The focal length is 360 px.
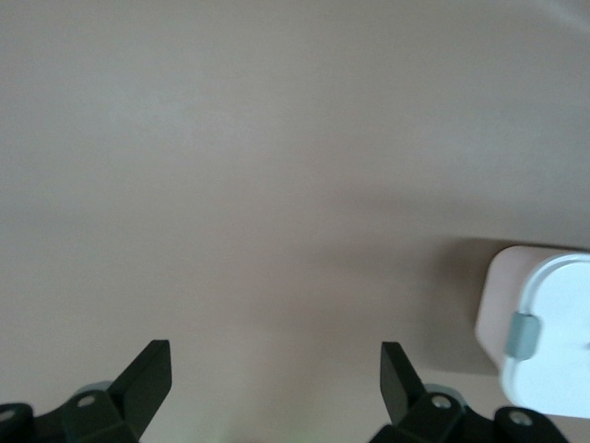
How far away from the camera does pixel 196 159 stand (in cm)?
57.4

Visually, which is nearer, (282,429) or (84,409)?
(84,409)

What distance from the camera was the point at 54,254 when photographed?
60.1cm

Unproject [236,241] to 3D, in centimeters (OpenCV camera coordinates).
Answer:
(-10.3, 2.6, 59.9)

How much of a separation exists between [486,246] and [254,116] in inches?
17.39

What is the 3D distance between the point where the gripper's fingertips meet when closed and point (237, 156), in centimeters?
45.3

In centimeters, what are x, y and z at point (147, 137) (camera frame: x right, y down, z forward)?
(-23.9, -14.0, 56.8)

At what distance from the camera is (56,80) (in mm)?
550

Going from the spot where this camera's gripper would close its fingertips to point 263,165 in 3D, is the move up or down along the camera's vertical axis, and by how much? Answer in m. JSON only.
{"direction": "up", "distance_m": 0.159}

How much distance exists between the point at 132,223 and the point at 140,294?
0.12 meters

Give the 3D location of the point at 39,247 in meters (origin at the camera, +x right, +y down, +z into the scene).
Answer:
(-0.437, 0.038, 0.598)

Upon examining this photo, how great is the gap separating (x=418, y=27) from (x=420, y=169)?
0.706 ft

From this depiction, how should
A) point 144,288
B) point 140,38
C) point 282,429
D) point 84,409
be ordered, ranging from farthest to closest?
point 282,429
point 144,288
point 140,38
point 84,409

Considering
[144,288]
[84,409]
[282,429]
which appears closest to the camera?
[84,409]

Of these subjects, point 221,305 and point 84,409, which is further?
point 221,305

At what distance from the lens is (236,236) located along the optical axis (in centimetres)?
59.8

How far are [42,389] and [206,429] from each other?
30.5 cm

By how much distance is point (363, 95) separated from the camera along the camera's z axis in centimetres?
55.8

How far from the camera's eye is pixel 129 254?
602 millimetres

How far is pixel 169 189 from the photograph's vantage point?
0.58 metres

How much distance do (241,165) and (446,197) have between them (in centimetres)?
34.0

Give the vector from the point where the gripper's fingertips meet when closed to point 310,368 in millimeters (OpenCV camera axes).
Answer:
(33, 196, 478)

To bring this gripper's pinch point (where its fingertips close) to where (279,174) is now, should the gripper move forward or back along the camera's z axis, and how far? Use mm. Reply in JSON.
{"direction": "forward", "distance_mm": 415}

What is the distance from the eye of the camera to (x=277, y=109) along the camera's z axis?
56.1cm

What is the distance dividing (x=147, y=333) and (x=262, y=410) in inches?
9.90

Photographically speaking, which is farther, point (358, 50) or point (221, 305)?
point (221, 305)

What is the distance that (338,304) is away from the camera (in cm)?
62.1
